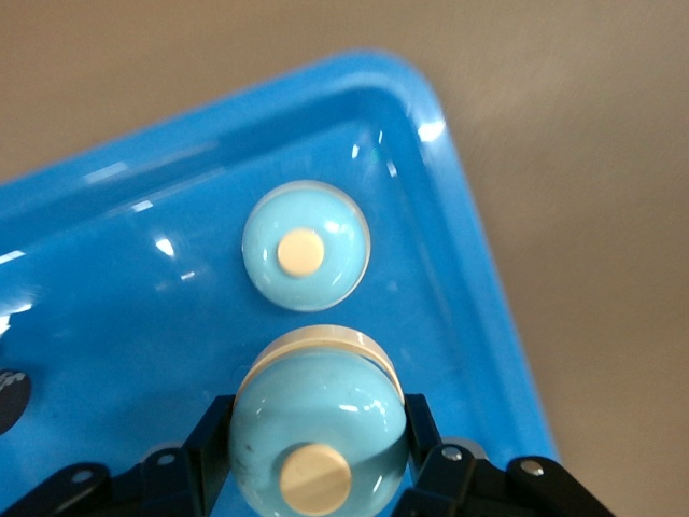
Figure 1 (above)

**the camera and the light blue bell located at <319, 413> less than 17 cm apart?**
yes

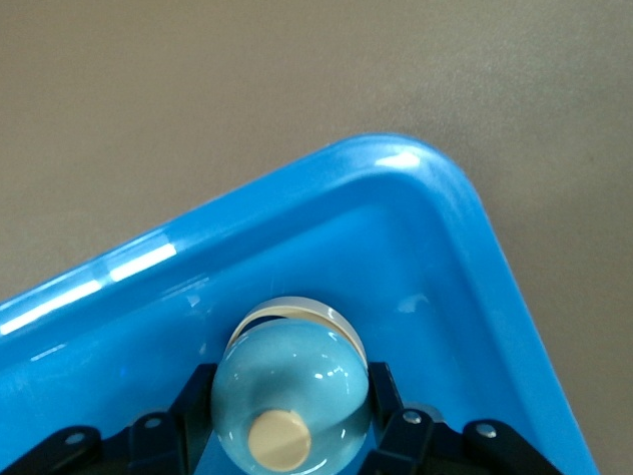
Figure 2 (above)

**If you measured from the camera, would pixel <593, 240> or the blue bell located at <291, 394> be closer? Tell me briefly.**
Should be the blue bell located at <291, 394>.

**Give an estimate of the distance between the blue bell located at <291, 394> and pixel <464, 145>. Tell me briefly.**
Looks like 11.6 cm.

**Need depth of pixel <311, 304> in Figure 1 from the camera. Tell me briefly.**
I'd say 18.7 cm.

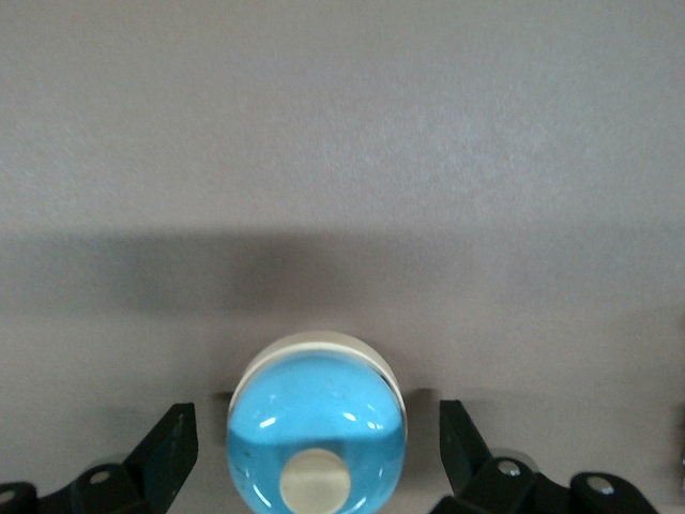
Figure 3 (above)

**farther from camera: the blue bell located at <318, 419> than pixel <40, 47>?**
no

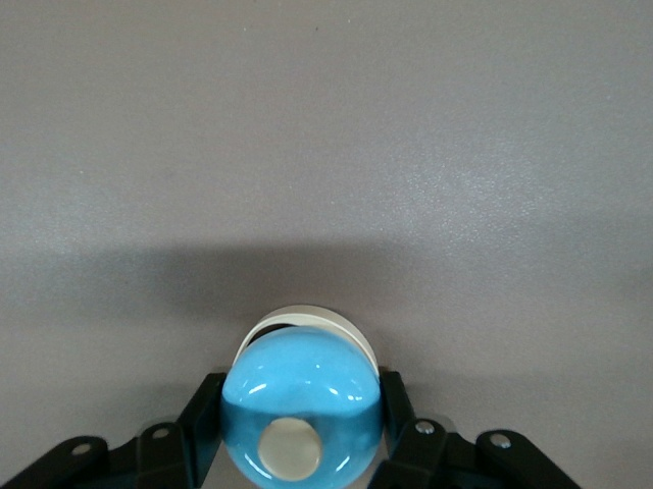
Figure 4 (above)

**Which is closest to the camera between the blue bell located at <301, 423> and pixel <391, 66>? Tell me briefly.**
I'd say the blue bell located at <301, 423>.

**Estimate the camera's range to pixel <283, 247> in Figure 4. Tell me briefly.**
Its depth is about 15.6 cm.

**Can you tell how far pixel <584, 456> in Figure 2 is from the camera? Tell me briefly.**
Somewhere near 13.2 cm.

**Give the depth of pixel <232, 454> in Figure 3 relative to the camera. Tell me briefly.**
Maybe 12.3 cm.

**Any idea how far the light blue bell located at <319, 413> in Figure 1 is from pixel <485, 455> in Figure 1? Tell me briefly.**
About 14.3 cm, straight-line.

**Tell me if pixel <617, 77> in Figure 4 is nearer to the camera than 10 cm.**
no

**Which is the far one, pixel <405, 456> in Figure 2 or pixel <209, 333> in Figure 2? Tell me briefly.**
Pixel <209, 333> in Figure 2 is further away.

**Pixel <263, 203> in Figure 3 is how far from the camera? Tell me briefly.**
Looks like 14.4 cm.

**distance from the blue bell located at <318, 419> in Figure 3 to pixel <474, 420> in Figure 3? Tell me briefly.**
Roughly 6.7 cm in a straight line.

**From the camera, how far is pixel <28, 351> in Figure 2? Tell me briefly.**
Close to 15.9 cm.

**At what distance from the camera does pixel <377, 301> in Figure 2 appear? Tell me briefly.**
That's 16.0 cm.

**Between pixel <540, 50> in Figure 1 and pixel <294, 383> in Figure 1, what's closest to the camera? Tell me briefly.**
The nearer one is pixel <294, 383> in Figure 1.

